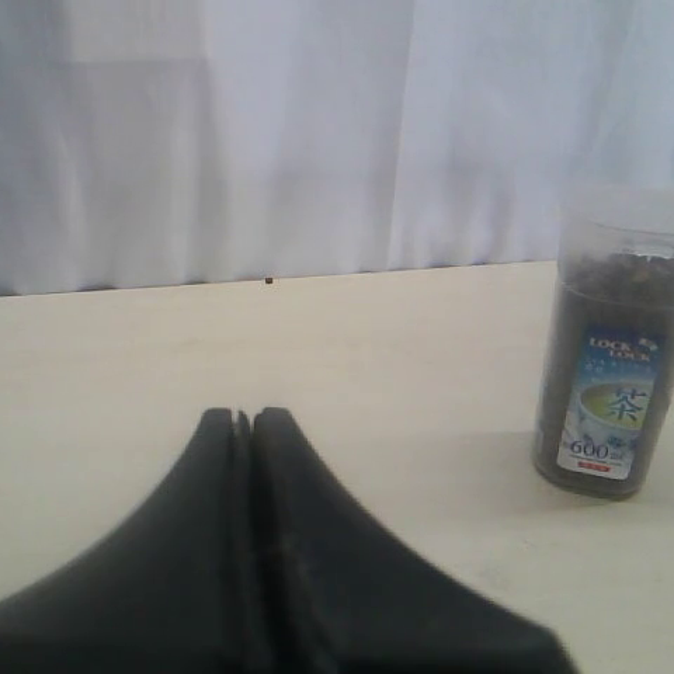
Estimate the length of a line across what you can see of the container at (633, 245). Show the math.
Physical size ≈ 17.5 cm
Edges: (604, 495), (643, 190)
Apparent size = sqrt((643 - 604)^2 + (495 - 190)^2) = 307 px
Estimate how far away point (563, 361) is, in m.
0.386
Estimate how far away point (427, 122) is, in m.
0.643
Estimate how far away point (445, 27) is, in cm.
60.8
